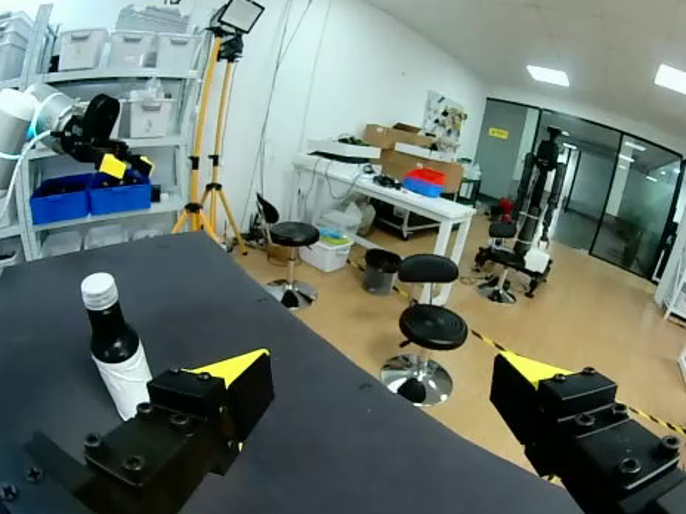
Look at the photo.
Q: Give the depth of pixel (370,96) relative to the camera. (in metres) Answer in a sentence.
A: From where the picture was taken, pixel (370,96) is about 3.165 metres away.
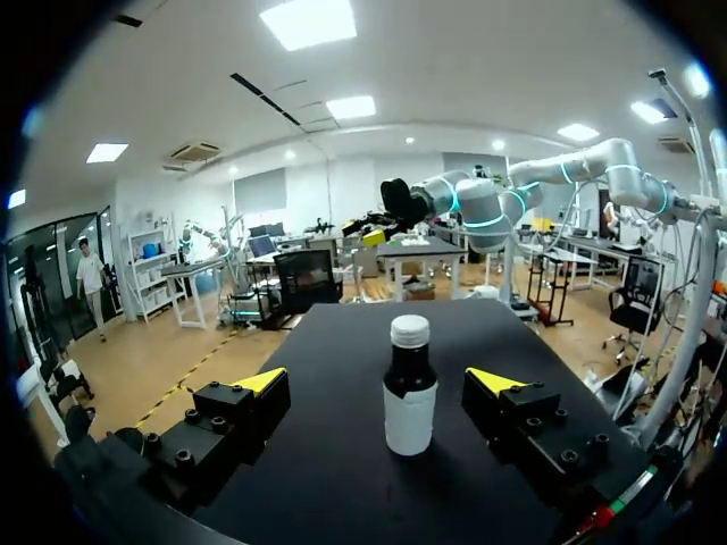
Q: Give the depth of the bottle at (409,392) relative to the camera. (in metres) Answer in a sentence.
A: From where the picture was taken, the bottle at (409,392) is about 0.232 metres away.
